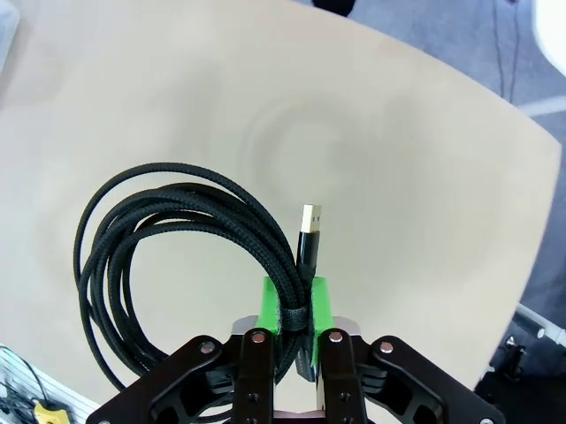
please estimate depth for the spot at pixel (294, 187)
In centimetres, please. Approximately 33.6 centimetres
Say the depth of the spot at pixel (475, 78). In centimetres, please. Approximately 116.3 centimetres
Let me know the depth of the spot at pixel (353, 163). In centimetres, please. Approximately 33.4 centimetres
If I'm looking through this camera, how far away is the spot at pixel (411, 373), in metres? Approximately 0.088 metres
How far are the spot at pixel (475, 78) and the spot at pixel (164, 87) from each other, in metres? Approximately 1.388 metres
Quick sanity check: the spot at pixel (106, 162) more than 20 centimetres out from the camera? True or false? True
